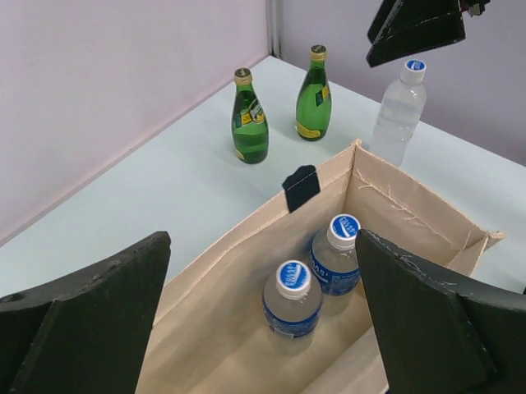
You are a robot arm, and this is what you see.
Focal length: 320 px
Q: What lateral offset separates the Pocari Sweat bottle at 292,297 from the gripper's fingertips? Report lengths in centimeters. A rough figure will do. Say it as you would aloud.
A: three centimetres right
Q: What lateral offset separates the bag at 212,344 from the gripper's fingertips? Report lengths in centimeters. A rough figure will do. Say it as you would aloud.
A: six centimetres left
Q: Check whether the green bottle at 249,119 sits less than 100 centimetres away from the jaw tips.
A: yes
Q: How far must I push the gripper forward so the fingertips line up with the Pocari Sweat bottle at 292,297? Report lengths in centimeters. A rough figure will do. Say it as you would aloud.
A: three centimetres
